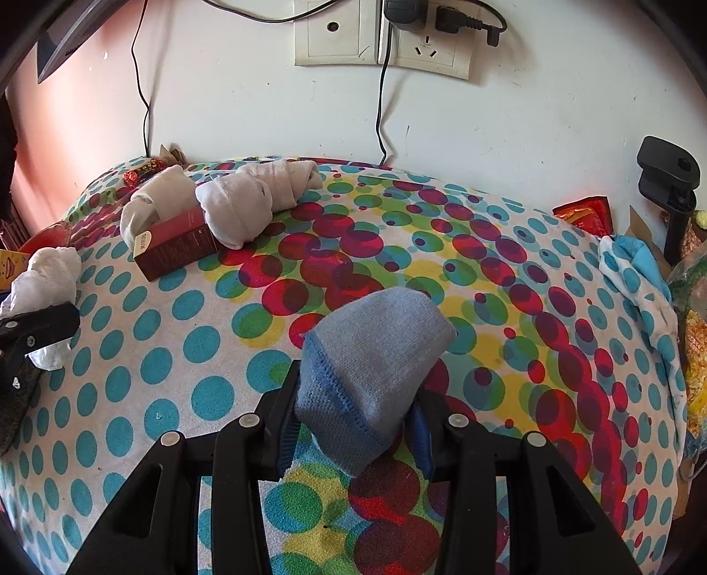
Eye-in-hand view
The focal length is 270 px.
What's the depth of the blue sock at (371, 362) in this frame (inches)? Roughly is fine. 3 in.
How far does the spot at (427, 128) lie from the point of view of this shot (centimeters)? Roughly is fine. 22 cm.
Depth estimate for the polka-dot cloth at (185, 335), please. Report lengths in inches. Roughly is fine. 5 in.
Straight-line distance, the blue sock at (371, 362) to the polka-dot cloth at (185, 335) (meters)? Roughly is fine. 0.11 m.
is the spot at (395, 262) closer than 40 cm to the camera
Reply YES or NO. YES.
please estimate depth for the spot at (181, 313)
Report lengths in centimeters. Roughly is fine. 15 cm.
